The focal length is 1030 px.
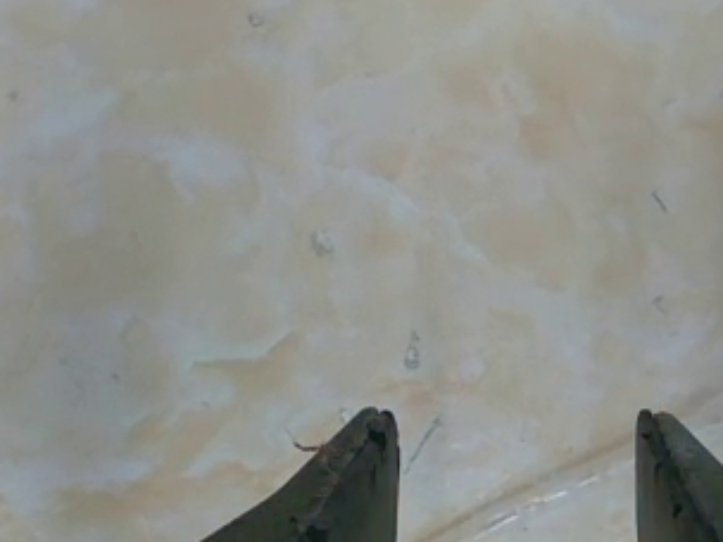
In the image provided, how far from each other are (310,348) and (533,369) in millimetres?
64

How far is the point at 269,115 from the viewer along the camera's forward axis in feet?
0.924

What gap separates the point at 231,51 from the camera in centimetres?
28.1

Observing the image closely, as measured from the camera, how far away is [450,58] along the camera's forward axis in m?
0.296

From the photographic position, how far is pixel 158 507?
26.3 centimetres

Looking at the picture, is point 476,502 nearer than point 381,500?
No

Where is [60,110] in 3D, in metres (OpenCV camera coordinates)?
(-0.073, -0.040, 0.269)

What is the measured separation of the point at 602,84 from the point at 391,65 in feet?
0.217

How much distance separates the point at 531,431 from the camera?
11.32 inches

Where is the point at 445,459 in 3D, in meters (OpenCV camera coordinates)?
(0.024, 0.052, 0.281)

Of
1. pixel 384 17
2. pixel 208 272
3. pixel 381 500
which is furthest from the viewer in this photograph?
pixel 384 17

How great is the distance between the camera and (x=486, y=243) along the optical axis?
29.1 centimetres

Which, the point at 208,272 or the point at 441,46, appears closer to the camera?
the point at 208,272

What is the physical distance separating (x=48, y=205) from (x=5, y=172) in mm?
12

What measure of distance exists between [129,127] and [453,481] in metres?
0.126

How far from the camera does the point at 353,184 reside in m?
0.285

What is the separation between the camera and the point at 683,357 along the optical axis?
0.991 feet

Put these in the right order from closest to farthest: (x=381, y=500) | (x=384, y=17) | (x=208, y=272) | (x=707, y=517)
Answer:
(x=707, y=517) → (x=381, y=500) → (x=208, y=272) → (x=384, y=17)

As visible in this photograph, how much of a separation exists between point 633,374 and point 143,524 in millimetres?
142

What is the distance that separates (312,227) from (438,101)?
0.170ft

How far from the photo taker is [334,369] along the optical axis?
27.7 cm

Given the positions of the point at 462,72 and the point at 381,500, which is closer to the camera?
the point at 381,500

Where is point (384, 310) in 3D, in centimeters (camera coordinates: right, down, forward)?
(0.7, 1.1, 28.2)
